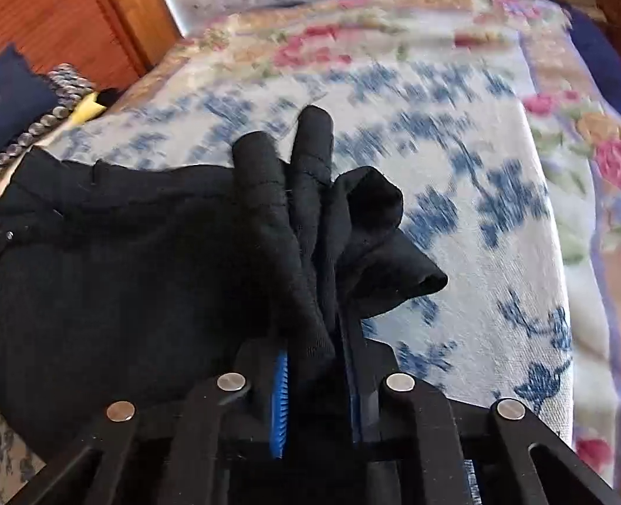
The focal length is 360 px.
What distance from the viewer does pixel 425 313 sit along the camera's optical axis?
0.720ft

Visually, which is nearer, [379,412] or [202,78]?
[379,412]

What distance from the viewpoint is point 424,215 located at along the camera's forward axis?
0.851ft

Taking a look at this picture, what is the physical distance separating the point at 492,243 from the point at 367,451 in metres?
0.21

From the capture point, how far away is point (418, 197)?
0.27 metres

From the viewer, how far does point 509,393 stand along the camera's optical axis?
18.4 centimetres

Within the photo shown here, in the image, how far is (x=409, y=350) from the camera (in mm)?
209

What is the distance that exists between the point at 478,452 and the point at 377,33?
1.11m

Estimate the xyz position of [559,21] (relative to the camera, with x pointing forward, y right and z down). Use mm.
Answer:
(772, 774, -696)

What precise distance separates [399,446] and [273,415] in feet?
0.09

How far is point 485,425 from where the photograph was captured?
0.07 meters

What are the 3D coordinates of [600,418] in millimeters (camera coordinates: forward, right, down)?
(315, 356, 215)

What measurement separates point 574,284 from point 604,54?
0.77 metres

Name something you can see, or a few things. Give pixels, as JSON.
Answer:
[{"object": "black garment", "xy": [128, 267]}]

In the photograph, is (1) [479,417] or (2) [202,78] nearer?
(1) [479,417]

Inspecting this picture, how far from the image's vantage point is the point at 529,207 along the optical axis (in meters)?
0.25

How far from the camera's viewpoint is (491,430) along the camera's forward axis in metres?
0.07

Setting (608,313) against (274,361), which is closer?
(274,361)
